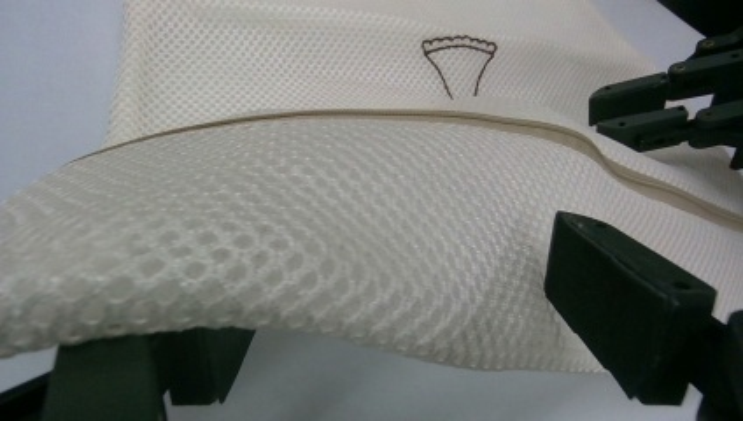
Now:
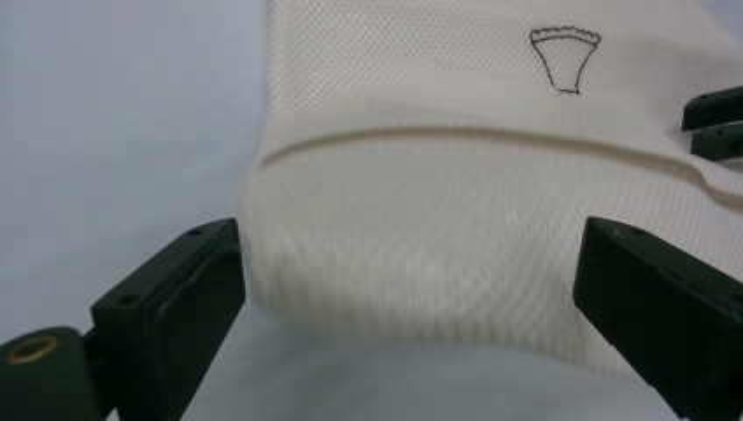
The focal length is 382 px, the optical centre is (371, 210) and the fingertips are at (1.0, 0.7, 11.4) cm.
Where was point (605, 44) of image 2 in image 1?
[502, 53]
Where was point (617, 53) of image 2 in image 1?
[515, 61]
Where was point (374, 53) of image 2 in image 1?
[247, 71]
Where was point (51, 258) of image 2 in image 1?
out of view
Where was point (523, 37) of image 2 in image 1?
[414, 48]
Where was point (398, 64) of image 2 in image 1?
[275, 81]
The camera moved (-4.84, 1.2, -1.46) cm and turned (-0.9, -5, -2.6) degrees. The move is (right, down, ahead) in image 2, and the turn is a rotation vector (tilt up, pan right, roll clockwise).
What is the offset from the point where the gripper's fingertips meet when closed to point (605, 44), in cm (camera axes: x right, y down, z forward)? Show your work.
Same point in image 1: (502, 53)
Lens distortion: small
Corrected for the turn = (502, 53) rotated by (0.9, 5, 2.6) degrees = (549, 47)
Disparity in x = 549 − 605 = -56 px
Pixels from centre = 549 − 371 = 178 px
Depth = (focal length × move right − pixels from centre × move ahead) / disparity = (382 × (-4.84) − 178 × (-1.46)) / (-56) = (-1848.88 − (-259.88)) / (-56) = -1589 / (-56) = 28.4 cm
Right of the camera ≈ 17.6 cm
Down from the camera ≈ -12.5 cm
Offset = (right, down, depth) − fingertips = (17.6, -12.5, 28.4) − (1.0, 0.7, 11.4) = (16.6, -13.2, 17.0) cm
Between the fingers? no
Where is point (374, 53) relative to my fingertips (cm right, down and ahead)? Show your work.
Same point in image 1: (247, 71)
Lens distortion: small
Corrected for the turn = (247, 71) rotated by (0.9, 5, 2.6) degrees = (289, 63)
Disparity in x = 289 − 374 = -85 px
Pixels from centre = 289 − 371 = -82 px
Depth = (focal length × move right − pixels from centre × move ahead) / disparity = (382 × (-4.84) − (-82) × (-1.46)) / (-85) = (-1848.88 − 119.72) / (-85) = -1968.6 / (-85) = 23.2 cm
Right of the camera = (x − centre x) × depth / focal length = (374 − 371) × 23.2 / 382 = 0.2 cm
Down from the camera = (y − centre y) × depth / focal length = (53 − 210) × 23.2 / 382 = -9.5 cm
Offset = (right, down, depth) − fingertips = (0.2, -9.5, 23.2) − (1.0, 0.7, 11.4) = (-0.8, -10.2, 11.8) cm
Between the fingers? no
